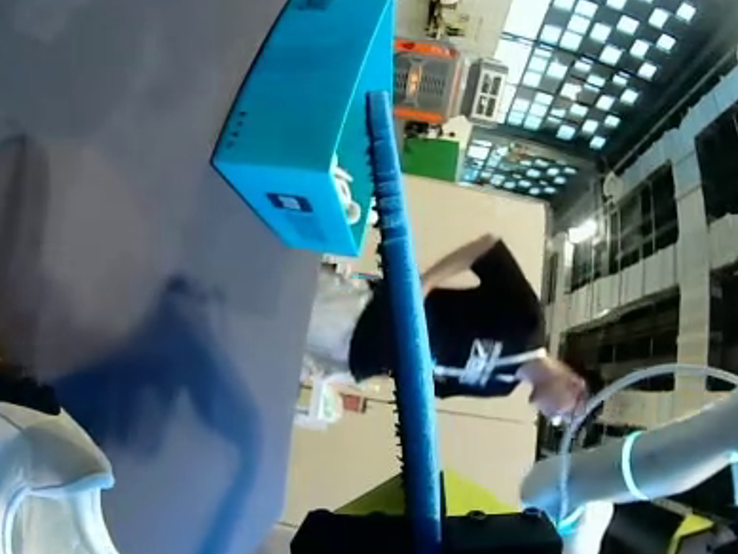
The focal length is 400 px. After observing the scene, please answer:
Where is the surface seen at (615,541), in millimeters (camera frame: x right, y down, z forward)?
(3890, 4285, 4538)

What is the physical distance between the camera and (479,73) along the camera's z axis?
3329 mm

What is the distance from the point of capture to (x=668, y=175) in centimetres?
568.2

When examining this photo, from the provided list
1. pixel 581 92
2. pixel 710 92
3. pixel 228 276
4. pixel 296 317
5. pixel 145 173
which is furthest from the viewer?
pixel 581 92

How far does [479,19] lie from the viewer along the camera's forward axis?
5646 millimetres

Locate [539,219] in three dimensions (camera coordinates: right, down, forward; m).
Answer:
(1.223, -0.443, 2.712)

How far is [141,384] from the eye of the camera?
13.40 inches

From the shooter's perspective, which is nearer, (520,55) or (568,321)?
(520,55)

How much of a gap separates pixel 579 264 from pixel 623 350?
2.317 meters

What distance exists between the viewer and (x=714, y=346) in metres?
4.083

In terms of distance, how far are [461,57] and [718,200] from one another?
15.450 feet

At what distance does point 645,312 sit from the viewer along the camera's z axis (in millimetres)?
5745

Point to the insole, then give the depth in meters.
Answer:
[401, 327], 0.083 meters

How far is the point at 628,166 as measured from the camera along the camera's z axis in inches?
263.89

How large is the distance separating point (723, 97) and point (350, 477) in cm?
752.9

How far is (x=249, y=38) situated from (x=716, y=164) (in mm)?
7162

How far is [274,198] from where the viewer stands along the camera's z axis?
0.502m

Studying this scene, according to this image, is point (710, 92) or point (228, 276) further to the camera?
point (710, 92)
